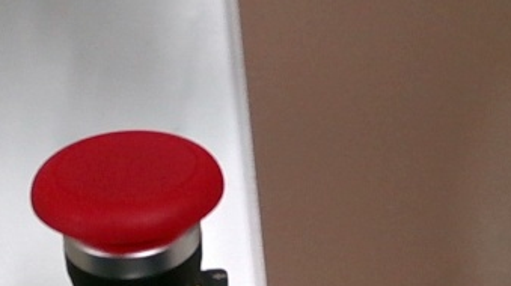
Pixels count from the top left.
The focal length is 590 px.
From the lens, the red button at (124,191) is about 11.4 cm away.
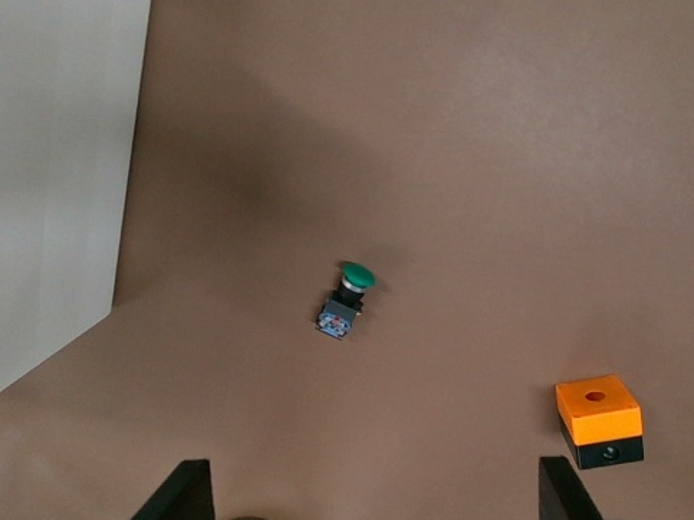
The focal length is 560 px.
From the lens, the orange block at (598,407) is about 59.1 cm away.
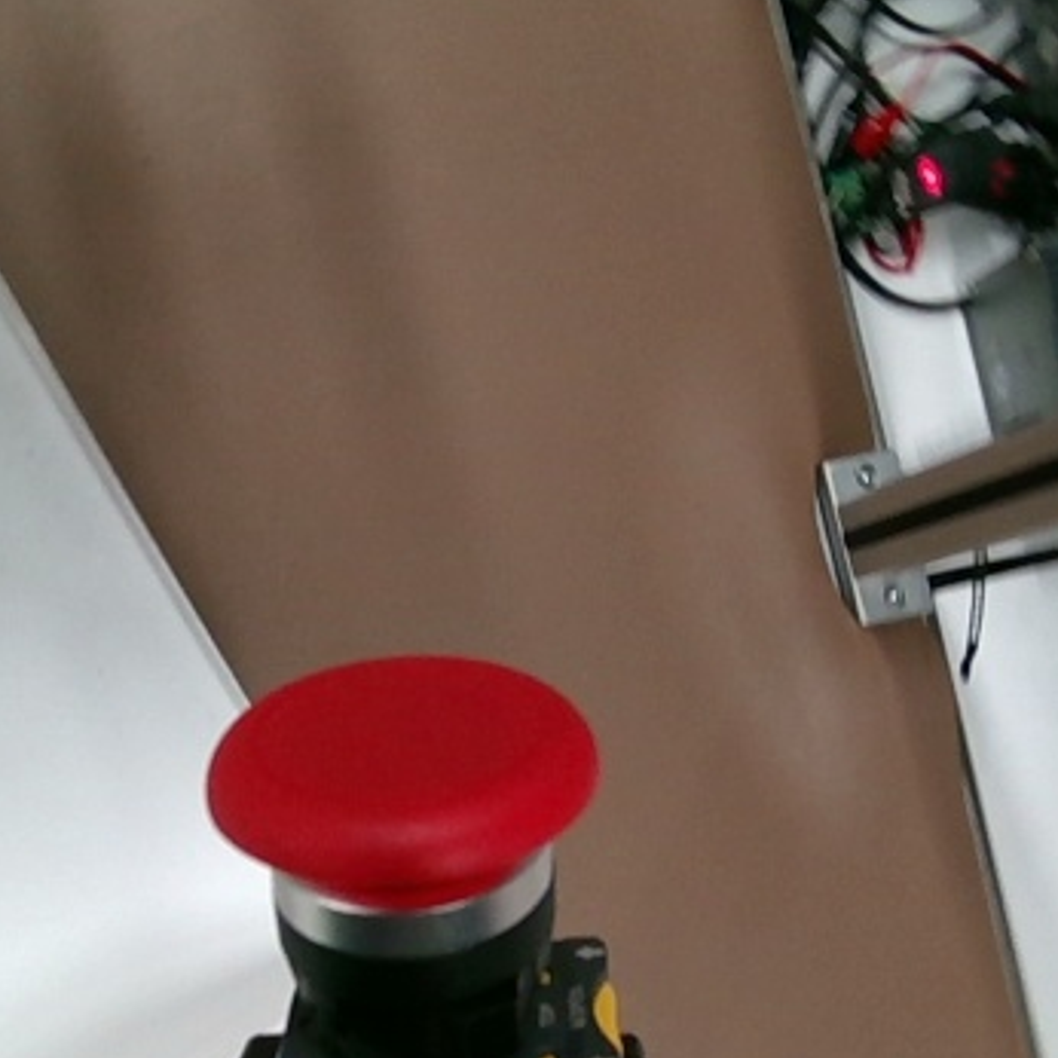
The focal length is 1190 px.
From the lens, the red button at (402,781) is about 11.3 cm away.
